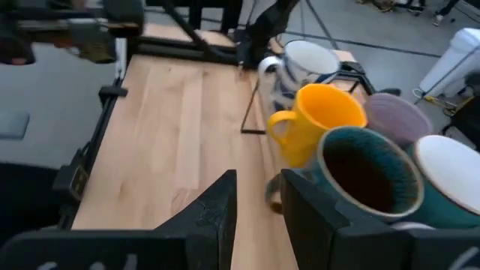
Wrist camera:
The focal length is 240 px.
1. Say whether the arm needs to shift left or right to align with the blue mug at (x=309, y=63).
Right
2. How far forward, along the gripper's axis, is the blue mug at (x=309, y=63) from the tips of the jaws, in centimetres?
25.5 centimetres
3. Compared with the jaws, is the yellow mug at (x=327, y=109) on the left or the right?
Right
